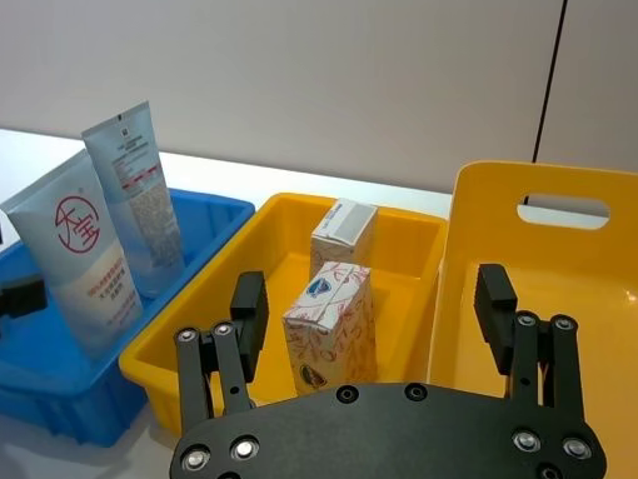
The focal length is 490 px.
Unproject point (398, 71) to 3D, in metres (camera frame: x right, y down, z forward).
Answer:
(0.086, -0.181, 0.522)

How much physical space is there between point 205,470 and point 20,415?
329mm

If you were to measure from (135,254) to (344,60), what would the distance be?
302 mm

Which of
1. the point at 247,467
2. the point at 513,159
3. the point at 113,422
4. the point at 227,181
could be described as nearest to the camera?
the point at 247,467

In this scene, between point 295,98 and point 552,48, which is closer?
point 552,48

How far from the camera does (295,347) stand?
0.29 m

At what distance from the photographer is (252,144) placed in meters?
0.67

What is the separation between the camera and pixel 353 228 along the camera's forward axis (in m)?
0.35

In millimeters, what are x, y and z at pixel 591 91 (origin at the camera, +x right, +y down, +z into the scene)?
(263, -143, 451)

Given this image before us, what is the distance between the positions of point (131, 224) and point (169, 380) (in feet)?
0.47

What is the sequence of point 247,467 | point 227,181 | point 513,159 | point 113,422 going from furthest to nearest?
point 227,181
point 513,159
point 113,422
point 247,467

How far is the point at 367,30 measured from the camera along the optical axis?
50.6 centimetres

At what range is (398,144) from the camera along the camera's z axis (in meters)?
0.58

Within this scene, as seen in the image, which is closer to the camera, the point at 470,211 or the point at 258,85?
the point at 470,211

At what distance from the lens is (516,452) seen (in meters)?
0.10

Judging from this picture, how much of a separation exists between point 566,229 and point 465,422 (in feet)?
1.12

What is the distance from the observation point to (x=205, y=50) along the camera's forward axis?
60.1 centimetres

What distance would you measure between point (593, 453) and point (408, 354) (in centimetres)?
23.0

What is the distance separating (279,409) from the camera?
0.388 feet

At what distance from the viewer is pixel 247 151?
68.1 centimetres

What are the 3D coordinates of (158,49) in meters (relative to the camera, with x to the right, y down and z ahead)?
(-0.202, -0.240, 0.626)

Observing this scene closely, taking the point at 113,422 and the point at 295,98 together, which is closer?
the point at 113,422

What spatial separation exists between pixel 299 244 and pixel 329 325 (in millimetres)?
228
